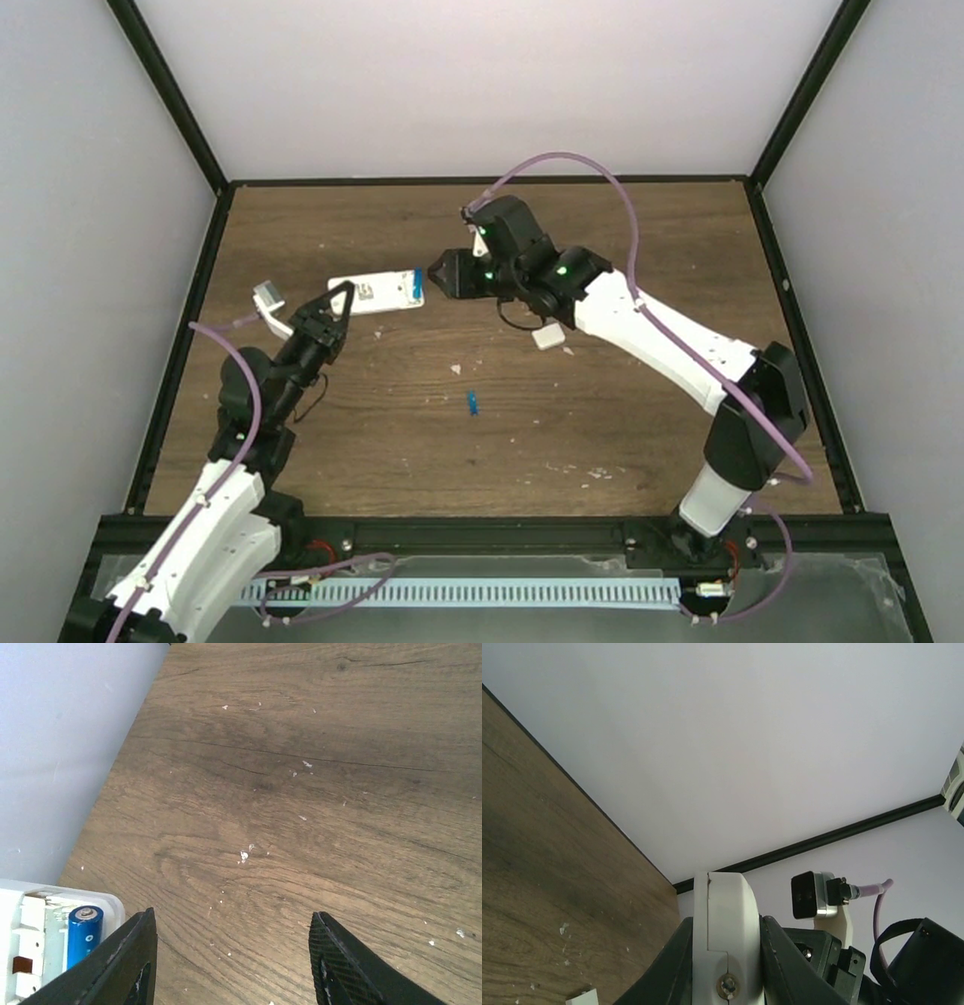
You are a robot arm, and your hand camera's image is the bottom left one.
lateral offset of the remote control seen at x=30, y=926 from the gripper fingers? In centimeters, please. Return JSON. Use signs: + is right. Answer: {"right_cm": -7.9}
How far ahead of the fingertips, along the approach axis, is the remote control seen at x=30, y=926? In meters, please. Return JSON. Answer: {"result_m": 0.009}
